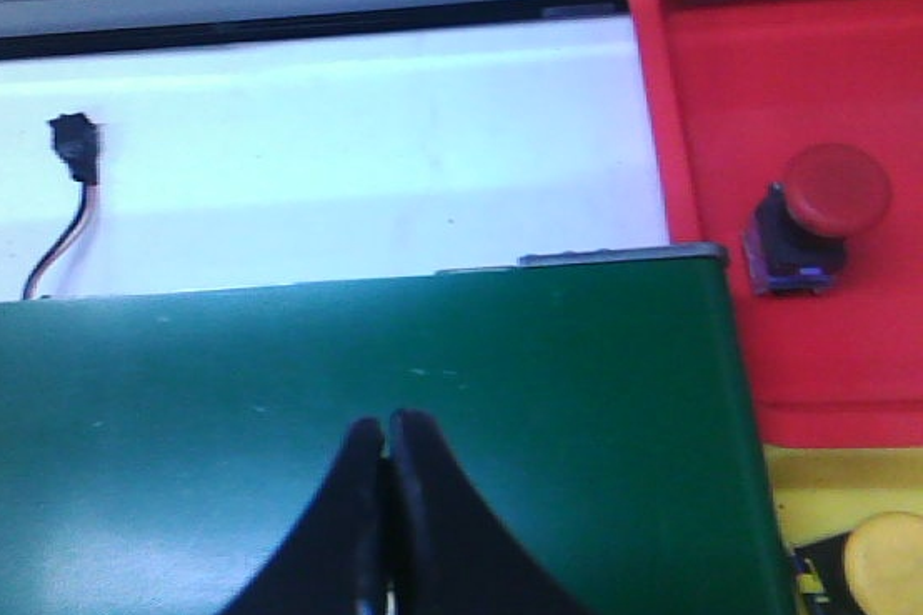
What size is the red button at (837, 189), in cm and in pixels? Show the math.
Real size ≈ 3.6 cm
Edges: (830, 236), (845, 144)
Apparent size = √((845 − 830)² + (236 − 144)²) = 93 px
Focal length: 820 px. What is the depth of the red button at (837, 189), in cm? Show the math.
Distance = focal length × real size ÷ apparent size = 820 × 3.6 ÷ 93 = 31.7 cm
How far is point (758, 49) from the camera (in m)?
0.419
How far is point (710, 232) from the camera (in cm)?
38.1
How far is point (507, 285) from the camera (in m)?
0.314
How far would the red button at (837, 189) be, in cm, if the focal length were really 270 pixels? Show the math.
Distance = focal length × real size ÷ apparent size = 270 × 3.6 ÷ 93 = 10.5 cm
